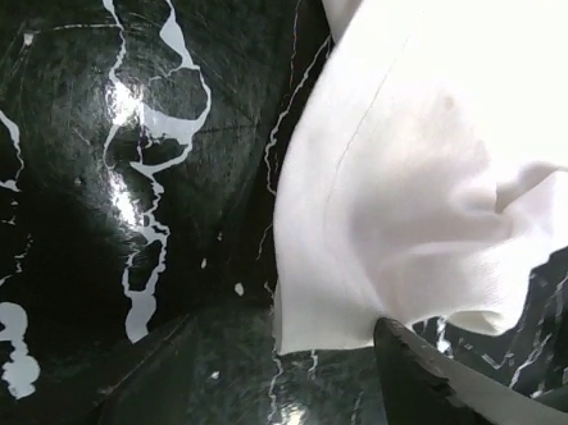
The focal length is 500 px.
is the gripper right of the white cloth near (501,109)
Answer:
no
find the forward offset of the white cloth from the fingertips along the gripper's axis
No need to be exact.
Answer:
about 7 centimetres
